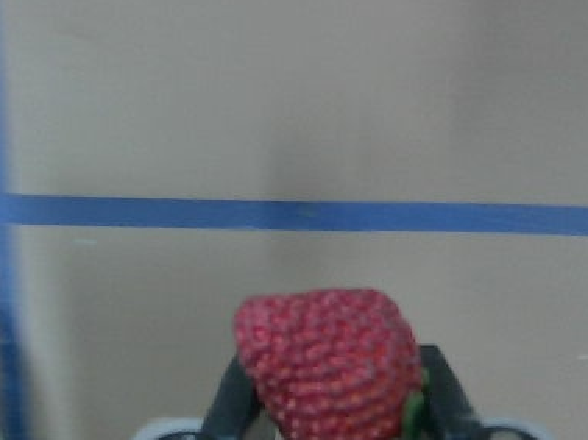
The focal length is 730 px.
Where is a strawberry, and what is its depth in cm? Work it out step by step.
Location: (328, 358)
Endpoints: (254, 388), (421, 370)
Apparent span = √((421 − 254)² + (388 − 370)²) = 168 px
Physical span ≈ 3.1 cm
Depth = focal length × physical span / apparent span = 730 × 3.1 / 168 = 13.5 cm
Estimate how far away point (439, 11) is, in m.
0.224
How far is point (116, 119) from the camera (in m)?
0.227
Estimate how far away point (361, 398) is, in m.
0.127
